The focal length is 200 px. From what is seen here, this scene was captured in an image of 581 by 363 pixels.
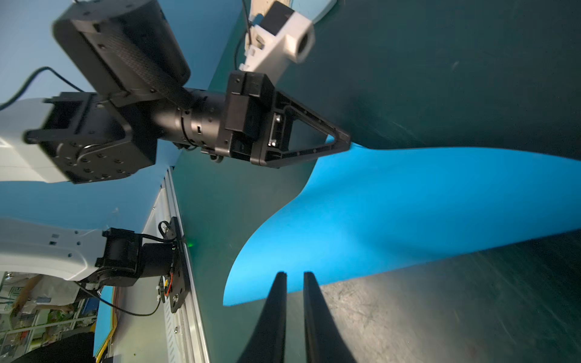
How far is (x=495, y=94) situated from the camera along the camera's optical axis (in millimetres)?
150

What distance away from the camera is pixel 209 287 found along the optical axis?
36.2cm

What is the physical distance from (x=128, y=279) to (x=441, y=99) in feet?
1.808

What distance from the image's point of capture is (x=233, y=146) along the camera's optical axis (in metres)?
0.162

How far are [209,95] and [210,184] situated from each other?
0.293 m

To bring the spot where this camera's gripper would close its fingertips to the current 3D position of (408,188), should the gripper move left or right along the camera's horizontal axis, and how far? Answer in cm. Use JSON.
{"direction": "right", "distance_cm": 8.8}

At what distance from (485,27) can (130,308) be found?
0.960 metres

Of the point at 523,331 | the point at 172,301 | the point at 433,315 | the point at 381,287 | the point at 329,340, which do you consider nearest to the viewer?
the point at 329,340

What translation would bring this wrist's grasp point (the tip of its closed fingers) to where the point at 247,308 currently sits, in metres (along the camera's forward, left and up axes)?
(0.187, 0.059, -0.125)

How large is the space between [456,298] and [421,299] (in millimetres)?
22

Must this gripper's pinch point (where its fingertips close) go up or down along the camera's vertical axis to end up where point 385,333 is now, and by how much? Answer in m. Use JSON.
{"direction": "down", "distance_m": 0.070}

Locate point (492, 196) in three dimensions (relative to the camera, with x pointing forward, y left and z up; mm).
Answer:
(125, -125, -14)

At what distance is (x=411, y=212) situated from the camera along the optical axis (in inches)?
5.76

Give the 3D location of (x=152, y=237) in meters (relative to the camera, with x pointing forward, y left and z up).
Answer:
(0.460, 0.312, -0.135)

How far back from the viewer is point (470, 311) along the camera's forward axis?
0.438 feet

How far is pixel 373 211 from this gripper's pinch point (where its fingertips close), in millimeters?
92

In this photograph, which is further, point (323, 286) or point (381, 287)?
point (323, 286)

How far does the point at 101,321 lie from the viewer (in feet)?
2.474

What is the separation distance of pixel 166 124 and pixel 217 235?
0.239 m

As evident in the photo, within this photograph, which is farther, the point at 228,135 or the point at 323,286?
the point at 323,286

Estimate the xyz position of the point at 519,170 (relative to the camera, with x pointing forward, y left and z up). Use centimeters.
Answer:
(12.0, -13.6, 0.1)

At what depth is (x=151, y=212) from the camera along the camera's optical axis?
744 millimetres

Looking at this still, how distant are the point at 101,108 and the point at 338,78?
0.253 m

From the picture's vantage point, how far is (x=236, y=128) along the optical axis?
15.4cm

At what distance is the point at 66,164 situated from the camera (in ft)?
0.622

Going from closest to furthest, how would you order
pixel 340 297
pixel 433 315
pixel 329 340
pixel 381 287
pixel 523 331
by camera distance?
pixel 329 340 < pixel 523 331 < pixel 433 315 < pixel 381 287 < pixel 340 297
